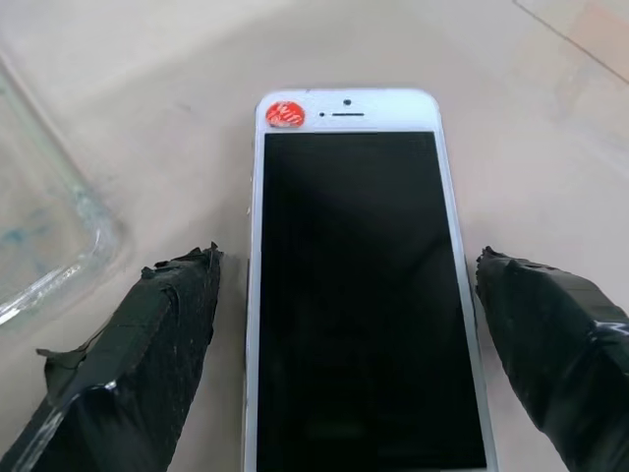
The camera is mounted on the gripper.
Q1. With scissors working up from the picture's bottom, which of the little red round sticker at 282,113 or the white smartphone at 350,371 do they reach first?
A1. The white smartphone.

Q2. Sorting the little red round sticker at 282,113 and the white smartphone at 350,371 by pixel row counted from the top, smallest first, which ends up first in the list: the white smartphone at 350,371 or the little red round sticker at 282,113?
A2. The little red round sticker.

